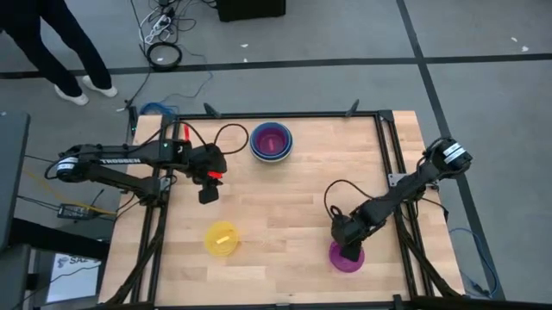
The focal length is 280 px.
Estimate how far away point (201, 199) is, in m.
0.812
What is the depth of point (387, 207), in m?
0.730
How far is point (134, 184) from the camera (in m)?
0.859
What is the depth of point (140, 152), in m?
0.690
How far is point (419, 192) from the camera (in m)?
0.884
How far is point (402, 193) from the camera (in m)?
0.706
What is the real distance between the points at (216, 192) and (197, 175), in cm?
7.5
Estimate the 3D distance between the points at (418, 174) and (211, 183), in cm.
57.1
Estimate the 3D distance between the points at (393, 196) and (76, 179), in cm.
82.2
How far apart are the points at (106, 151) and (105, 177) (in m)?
0.142
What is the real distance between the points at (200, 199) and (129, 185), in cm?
23.1
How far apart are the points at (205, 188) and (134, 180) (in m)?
0.241
